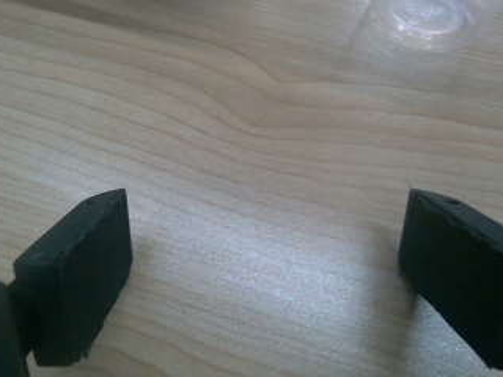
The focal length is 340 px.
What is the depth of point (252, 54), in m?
0.144
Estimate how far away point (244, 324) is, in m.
0.094
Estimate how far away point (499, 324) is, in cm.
6.3
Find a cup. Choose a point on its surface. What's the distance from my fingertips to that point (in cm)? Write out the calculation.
Where the fingertips would meet: at (261, 214), depth: about 11.2 cm
Cup: at (437, 25), depth: about 15.1 cm
Forward = object depth - fingertip depth = 15.1 - 11.2 = 3.9 cm
Right of the fingertips: about 8.2 cm
Down from the fingertips: about -8.1 cm
Distance = sqrt(forward^2 + right^2 + down^2) = sqrt(3.9^2 + 8.2^2 + (-8.1)^2) = 12.2 cm
